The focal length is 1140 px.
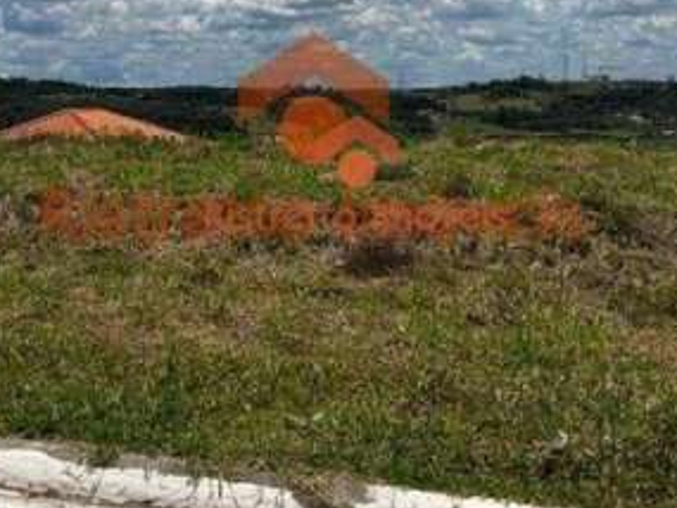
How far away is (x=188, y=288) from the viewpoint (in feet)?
20.7

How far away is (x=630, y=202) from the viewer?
8.04 m

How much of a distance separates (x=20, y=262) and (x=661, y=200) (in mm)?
4506

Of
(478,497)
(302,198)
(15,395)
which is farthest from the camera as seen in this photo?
(302,198)

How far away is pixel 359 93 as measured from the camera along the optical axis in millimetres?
10542

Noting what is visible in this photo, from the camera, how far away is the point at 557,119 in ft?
93.4

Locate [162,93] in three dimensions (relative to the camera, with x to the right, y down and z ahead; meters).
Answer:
(-3.42, -3.12, 21.98)

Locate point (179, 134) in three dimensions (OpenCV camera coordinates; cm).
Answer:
(-169, -128, 1205)

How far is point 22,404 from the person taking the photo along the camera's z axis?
4.39 meters

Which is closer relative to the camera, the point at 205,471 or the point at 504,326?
the point at 205,471

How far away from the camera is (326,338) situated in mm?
5410

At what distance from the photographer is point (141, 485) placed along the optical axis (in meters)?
3.81

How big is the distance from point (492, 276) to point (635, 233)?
131cm

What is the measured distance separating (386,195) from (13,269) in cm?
288

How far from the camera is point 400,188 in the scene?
861cm

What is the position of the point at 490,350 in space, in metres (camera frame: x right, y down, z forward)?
(0.67, 0.42, 5.15)

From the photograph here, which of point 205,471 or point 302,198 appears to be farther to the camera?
point 302,198

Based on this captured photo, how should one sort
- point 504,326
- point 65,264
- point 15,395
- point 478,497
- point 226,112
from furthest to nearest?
1. point 226,112
2. point 65,264
3. point 504,326
4. point 15,395
5. point 478,497

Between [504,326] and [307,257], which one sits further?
[307,257]

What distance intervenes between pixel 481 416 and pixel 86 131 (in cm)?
803

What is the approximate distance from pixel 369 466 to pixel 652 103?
37.4m

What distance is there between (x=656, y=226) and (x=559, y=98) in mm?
25750

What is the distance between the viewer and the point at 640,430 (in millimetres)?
4100
